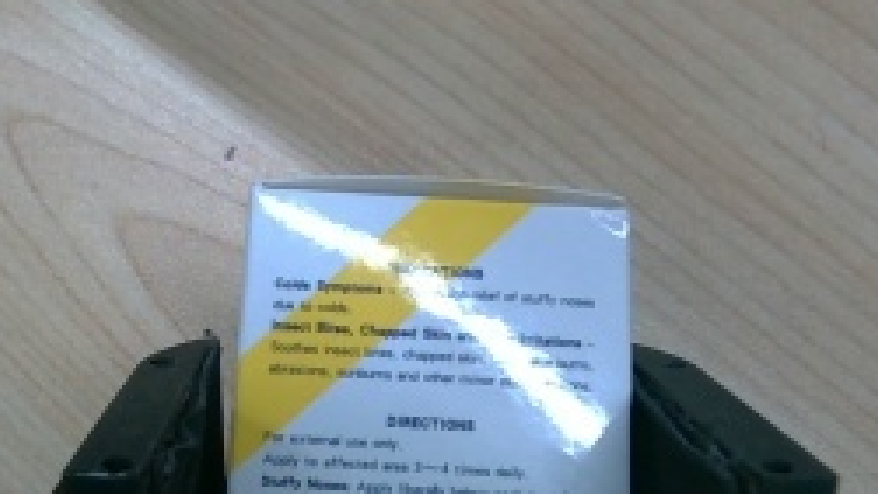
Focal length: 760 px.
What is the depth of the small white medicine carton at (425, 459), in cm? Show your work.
Real size: about 4.3 cm
Edge pixels: (233, 452), (628, 467)
Apparent size = sqrt((628 - 233)^2 + (467 - 452)^2) = 395 px
Depth = focal length * real size / apparent size = 760 * 4.3 / 395 = 8.3 cm
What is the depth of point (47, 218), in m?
0.135
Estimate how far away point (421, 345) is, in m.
0.085
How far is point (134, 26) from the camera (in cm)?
14.1
